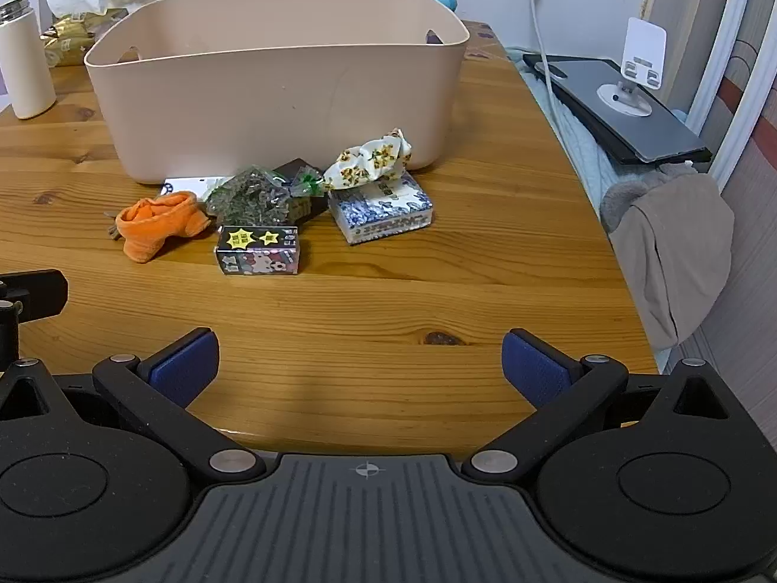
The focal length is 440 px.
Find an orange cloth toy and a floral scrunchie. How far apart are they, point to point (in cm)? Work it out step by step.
Orange cloth toy: pixel (159, 223), depth ≈ 27.6 cm
Floral scrunchie: pixel (370, 161), depth ≈ 28.6 cm
Gap in the image plane ≈ 14.8 cm
Depth gap = 28.6 - 27.6 = 1.0 cm
Total distance = √(gap in the image plane² + depth gap²) = √(14.8² + 1.0²) = 14.8 cm
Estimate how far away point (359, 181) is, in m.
0.280
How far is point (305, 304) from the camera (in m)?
0.265
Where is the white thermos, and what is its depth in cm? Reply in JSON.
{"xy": [22, 66], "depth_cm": 39.0}
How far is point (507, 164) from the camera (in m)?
0.389
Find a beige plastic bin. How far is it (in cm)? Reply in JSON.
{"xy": [275, 81], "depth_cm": 27.8}
